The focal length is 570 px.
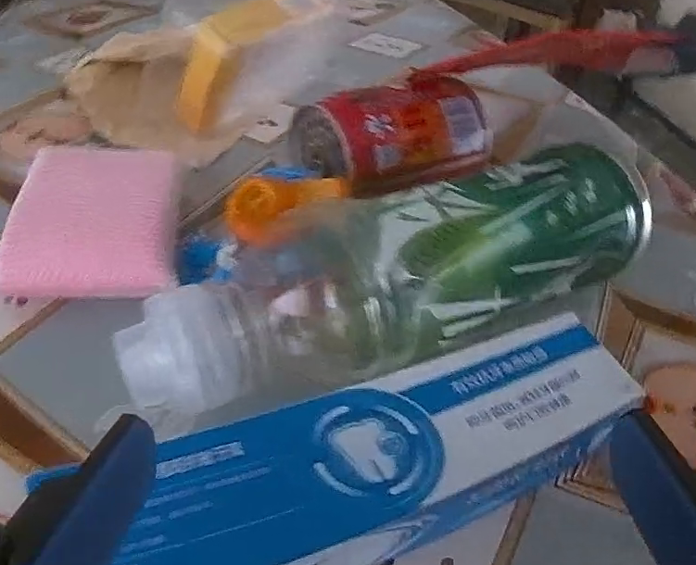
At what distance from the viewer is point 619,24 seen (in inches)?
56.96

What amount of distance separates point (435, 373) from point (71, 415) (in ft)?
0.45

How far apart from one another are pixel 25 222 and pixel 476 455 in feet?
0.70

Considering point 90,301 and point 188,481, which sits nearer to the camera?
point 188,481

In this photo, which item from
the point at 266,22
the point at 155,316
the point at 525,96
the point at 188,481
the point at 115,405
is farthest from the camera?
the point at 525,96

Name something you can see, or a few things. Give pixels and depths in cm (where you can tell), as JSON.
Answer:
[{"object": "clear container", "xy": [258, 52]}, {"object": "blue-and-white toothpaste box", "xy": [344, 460], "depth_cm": 16.2}, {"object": "pink sponge", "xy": [89, 224], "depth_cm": 23.8}, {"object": "green can", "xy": [531, 219], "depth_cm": 21.8}, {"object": "red can", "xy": [395, 131], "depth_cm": 27.5}, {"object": "red wrapper", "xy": [531, 53]}]

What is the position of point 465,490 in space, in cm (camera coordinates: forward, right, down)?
(16.0, 3.4, 6.2)

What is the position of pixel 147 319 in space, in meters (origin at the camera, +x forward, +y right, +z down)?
(0.173, -0.063, 0.012)

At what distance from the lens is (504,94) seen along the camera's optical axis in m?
0.47

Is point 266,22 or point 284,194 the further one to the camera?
point 266,22

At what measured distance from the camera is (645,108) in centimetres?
181.4

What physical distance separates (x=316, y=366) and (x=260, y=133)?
0.768ft

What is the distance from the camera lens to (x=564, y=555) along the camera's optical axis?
176 mm

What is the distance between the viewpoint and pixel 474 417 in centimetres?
17.8

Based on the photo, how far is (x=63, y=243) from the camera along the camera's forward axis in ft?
0.75

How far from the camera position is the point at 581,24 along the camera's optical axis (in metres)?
1.43

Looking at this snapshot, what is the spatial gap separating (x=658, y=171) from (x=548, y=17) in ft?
2.87

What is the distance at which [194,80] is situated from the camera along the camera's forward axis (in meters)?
0.32
